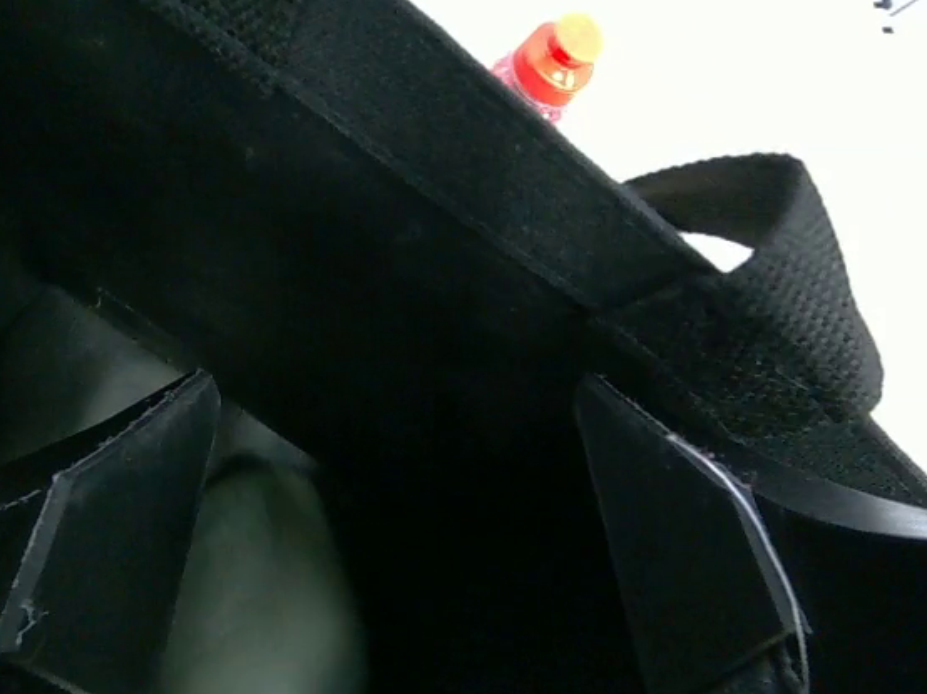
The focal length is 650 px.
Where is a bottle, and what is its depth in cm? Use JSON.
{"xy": [549, 69], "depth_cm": 24.2}
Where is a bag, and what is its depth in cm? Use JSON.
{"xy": [604, 408], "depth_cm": 13.3}
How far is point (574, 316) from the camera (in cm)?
12.6
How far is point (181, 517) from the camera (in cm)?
12.7
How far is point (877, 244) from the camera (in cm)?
57.6
